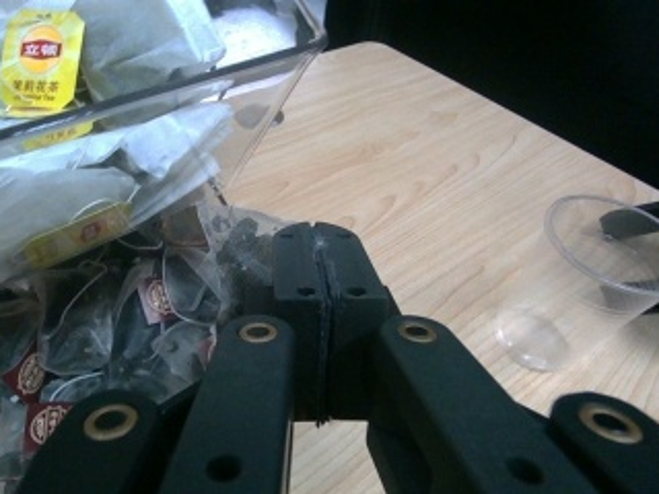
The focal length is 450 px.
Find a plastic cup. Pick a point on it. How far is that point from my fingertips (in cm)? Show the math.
Where the fingertips would meet: pixel (307, 276), depth ~ 11.4 cm
Plastic cup: pixel (610, 262), depth ~ 25.0 cm
Forward = object depth - fingertip depth = 25.0 - 11.4 = 13.6 cm
Right of the fingertips ~ 18.2 cm
Down from the fingertips ~ 0.1 cm
Distance = sqrt(forward**2 + right**2 + down**2) = sqrt(13.6**2 + 18.2**2 + 0.1**2) = 22.7 cm
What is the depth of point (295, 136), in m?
0.437
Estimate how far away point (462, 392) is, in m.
0.060
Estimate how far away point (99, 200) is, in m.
0.127
